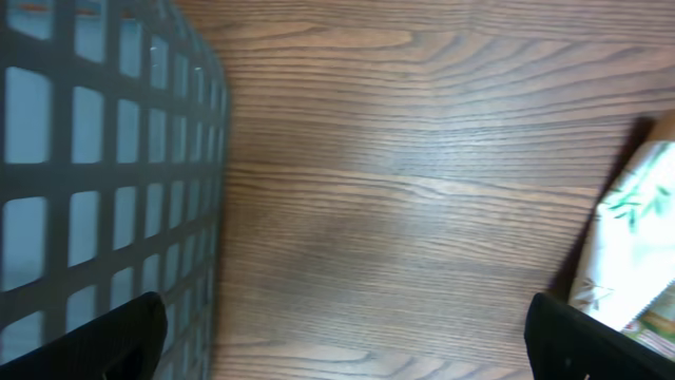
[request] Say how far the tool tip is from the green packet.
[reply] approximately 30.6 cm
